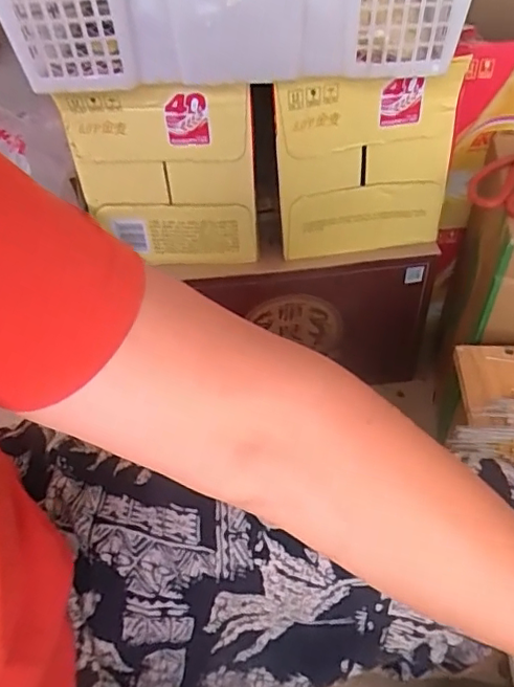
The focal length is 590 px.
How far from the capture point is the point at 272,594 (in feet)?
1.18

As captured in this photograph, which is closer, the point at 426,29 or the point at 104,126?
the point at 426,29

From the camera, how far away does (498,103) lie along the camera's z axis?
28.04 inches

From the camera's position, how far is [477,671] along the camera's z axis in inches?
26.66

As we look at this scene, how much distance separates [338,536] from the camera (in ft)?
0.94

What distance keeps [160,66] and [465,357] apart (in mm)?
446

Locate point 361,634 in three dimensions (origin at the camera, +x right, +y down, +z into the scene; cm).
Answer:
(6.4, 17.6, 36.5)

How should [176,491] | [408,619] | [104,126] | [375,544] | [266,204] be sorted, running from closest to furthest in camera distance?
[375,544]
[408,619]
[176,491]
[104,126]
[266,204]

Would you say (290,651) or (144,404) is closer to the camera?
(144,404)

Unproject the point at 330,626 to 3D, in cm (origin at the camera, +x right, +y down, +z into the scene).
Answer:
(4.5, 17.4, 37.0)

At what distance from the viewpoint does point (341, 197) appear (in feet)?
2.38

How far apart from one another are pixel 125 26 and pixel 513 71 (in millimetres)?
449

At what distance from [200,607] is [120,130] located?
491 millimetres

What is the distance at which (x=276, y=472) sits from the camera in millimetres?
273

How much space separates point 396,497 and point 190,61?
1.475 feet

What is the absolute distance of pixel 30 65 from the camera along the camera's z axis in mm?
541

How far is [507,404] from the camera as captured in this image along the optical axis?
59.4cm

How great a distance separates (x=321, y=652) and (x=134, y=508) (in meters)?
0.15

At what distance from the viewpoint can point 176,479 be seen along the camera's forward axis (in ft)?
0.93

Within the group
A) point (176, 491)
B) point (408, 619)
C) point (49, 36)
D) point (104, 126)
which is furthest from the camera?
point (104, 126)

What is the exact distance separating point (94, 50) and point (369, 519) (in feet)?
1.61

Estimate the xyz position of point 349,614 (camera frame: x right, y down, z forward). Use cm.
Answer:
(5.5, 16.0, 35.7)

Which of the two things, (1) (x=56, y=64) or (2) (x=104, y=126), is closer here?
(1) (x=56, y=64)
